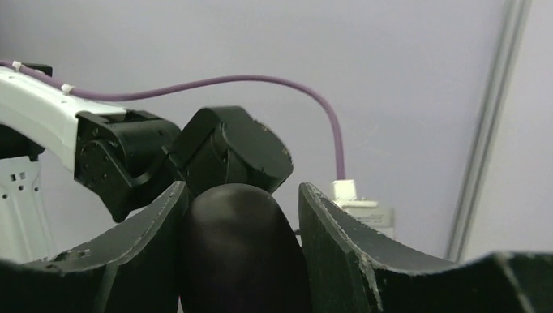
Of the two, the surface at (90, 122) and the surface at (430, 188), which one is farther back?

surface at (430, 188)

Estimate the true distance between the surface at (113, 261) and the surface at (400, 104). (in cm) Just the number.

74.0

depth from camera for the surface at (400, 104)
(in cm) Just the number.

73.6

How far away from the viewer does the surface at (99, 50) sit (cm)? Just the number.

61.8

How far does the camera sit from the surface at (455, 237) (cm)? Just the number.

83.9

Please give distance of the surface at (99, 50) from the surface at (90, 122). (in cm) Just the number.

44.2

